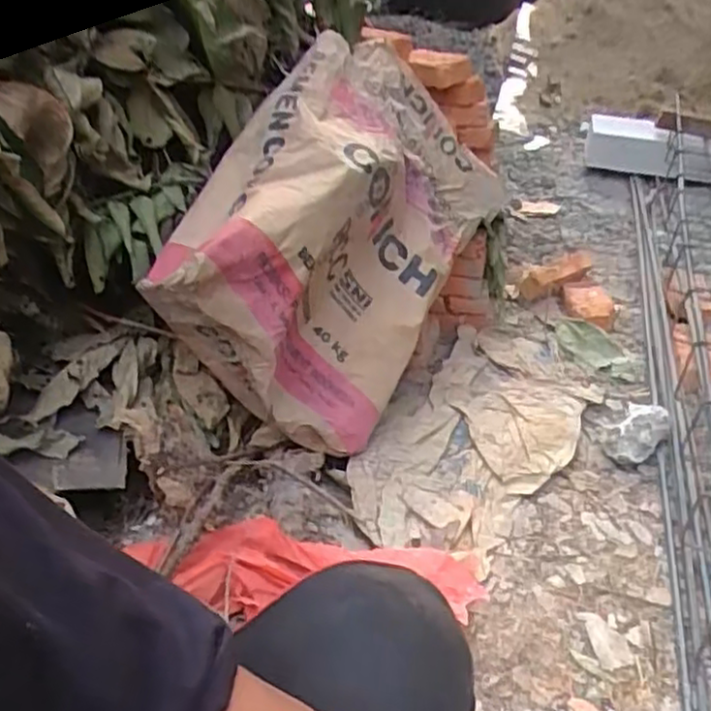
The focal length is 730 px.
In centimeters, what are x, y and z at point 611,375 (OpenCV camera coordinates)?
(47.3, 3.7, 135.2)

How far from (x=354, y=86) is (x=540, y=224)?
0.930m

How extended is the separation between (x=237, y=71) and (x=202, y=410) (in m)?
0.558

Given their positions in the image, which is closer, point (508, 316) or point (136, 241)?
point (136, 241)

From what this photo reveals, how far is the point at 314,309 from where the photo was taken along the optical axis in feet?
3.342

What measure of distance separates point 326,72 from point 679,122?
137.6 centimetres

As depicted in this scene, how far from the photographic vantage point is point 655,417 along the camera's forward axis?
1.119 meters

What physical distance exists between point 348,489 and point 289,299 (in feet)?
0.952

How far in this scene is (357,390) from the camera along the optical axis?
1.021 meters

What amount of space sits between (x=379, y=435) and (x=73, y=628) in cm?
84.7

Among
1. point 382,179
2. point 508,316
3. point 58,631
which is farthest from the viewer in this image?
point 508,316

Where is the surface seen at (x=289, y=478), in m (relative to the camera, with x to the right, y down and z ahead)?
(-0.090, 0.167, 0.994)

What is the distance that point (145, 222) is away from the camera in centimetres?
102.2

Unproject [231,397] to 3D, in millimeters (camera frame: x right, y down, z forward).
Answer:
(-178, 60, 1049)

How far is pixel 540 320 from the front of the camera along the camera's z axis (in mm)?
1494

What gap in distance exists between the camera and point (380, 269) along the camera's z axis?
1.132m

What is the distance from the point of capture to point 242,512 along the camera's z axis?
3.158ft

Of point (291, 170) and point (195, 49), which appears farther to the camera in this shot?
point (195, 49)

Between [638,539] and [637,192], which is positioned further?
[637,192]

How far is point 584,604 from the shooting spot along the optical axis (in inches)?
34.62

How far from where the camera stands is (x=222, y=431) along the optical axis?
1074 millimetres

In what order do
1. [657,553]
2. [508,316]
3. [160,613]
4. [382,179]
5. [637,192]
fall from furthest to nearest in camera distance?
[637,192], [508,316], [382,179], [657,553], [160,613]

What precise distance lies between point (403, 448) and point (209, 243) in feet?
1.364
